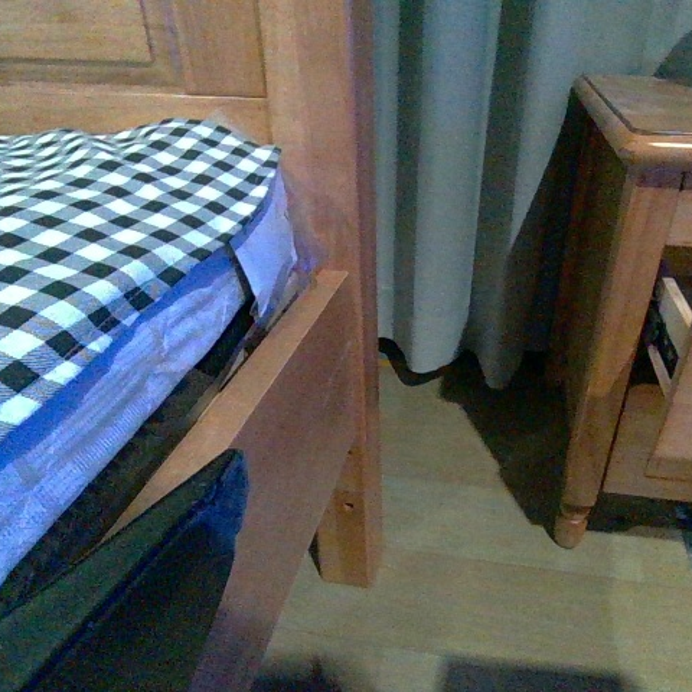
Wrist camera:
- How far would my fingertips travel in a straight line to get to the checked blanket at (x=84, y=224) (m)?
- 0.232 meters
